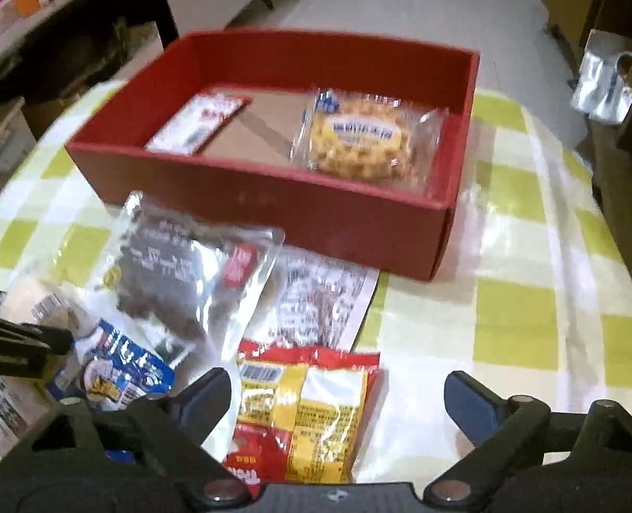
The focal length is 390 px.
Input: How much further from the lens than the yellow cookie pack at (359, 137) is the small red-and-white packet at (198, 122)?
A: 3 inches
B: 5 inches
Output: A
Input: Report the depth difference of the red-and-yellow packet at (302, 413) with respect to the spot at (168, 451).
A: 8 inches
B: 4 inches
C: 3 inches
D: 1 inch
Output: B
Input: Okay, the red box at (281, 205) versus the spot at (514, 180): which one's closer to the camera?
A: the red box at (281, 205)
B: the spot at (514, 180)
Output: A
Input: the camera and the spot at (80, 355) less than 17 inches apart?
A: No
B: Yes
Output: B
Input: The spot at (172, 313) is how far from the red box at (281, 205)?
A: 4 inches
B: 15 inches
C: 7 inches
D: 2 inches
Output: A
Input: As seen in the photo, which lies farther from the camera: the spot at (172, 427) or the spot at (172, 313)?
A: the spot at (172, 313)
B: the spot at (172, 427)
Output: A
